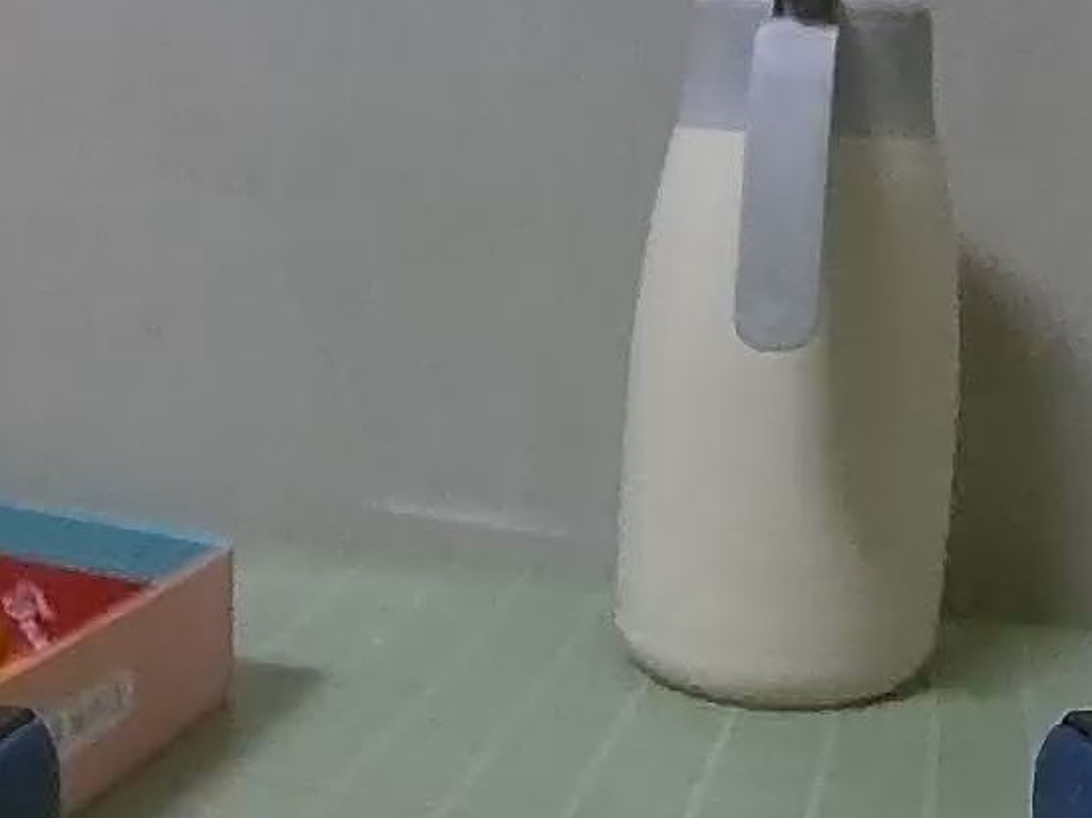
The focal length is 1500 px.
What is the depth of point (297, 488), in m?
0.764
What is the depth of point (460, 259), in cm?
72.5
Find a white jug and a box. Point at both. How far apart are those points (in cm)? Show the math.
White jug: at (802, 269), depth ≈ 47.2 cm
Box: at (128, 663), depth ≈ 45.0 cm
Gap across the image ≈ 24.7 cm
Depth gap = 47.2 - 45.0 = 2.2 cm
Total distance = √(gap across the image² + depth gap²) = √(24.7² + 2.2²) = 24.8 cm
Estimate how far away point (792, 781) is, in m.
0.481
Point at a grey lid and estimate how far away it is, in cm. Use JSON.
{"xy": [878, 98], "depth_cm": 51.9}
